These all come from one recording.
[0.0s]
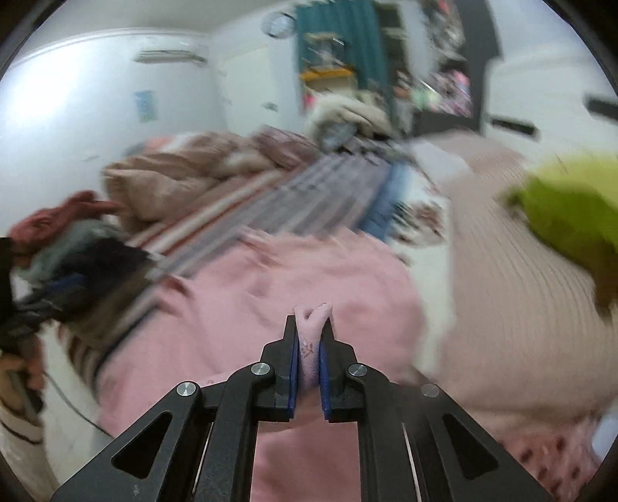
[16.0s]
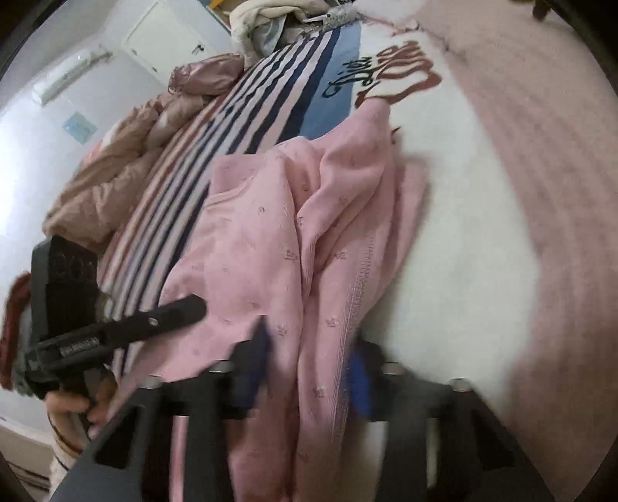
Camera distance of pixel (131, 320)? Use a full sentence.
The estimated depth of pixel (131, 320) from the camera is 0.18 meters.
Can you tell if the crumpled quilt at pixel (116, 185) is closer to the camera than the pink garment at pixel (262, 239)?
No
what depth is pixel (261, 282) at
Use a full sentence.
From where the picture was taken, pixel (261, 282) is about 0.12 meters away.
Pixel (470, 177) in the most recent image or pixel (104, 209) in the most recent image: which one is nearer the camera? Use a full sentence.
When pixel (470, 177) in the most recent image and pixel (104, 209) in the most recent image are compared by distance to the camera, the closer is pixel (470, 177) in the most recent image.
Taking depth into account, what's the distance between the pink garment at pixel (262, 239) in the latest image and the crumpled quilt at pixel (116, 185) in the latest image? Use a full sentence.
The crumpled quilt at pixel (116, 185) in the latest image lies at a distance from the pink garment at pixel (262, 239) in the latest image of about 0.76 meters.
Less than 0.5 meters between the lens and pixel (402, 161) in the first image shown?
No
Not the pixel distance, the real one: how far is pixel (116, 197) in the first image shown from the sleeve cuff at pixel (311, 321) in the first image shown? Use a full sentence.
Between pixel (116, 197) in the first image shown and the sleeve cuff at pixel (311, 321) in the first image shown, the distance is 0.84 meters.
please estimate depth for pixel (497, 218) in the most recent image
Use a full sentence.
Seen from the camera, pixel (497, 218) in the most recent image lies at a depth of 0.10 meters.
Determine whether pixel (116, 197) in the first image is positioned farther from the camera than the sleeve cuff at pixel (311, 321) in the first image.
Yes
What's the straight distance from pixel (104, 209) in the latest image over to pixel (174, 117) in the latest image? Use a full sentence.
The distance of pixel (104, 209) in the latest image from pixel (174, 117) in the latest image is about 0.46 meters.
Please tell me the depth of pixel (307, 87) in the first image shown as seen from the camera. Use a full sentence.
The estimated depth of pixel (307, 87) in the first image shown from the camera is 2.30 meters.
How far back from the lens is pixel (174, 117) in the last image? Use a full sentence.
The camera is separated from pixel (174, 117) in the last image by 0.71 meters.
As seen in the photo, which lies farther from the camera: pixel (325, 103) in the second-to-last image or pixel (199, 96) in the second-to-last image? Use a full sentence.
Of pixel (325, 103) in the second-to-last image and pixel (199, 96) in the second-to-last image, the camera is farther from pixel (199, 96) in the second-to-last image.
